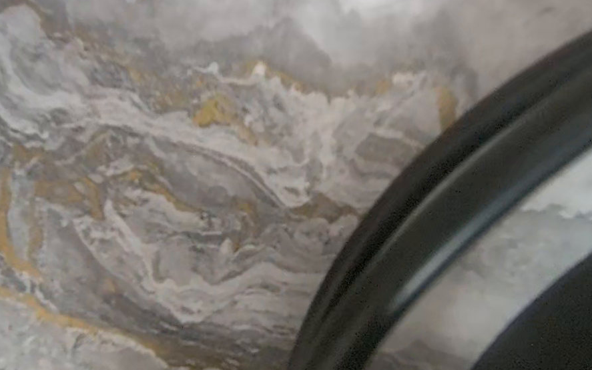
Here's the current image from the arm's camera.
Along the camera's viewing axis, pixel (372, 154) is 90mm out.
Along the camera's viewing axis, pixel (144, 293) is 91mm out.
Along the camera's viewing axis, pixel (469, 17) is 90mm out.
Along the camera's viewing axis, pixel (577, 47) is 89mm out.
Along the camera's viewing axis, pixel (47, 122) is 91mm out.
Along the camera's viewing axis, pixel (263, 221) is 91mm out.
